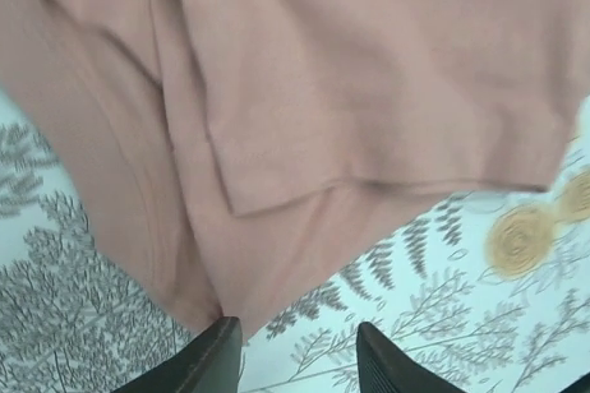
Do I correct left or right to get aligned with the pink cloth at pixel (386, 75)? Tell me briefly. Looks like right.
How far does the hand need to go straight ahead to be even with the pink cloth at pixel (386, 75)? Tell me briefly. Something like 9.3 centimeters.
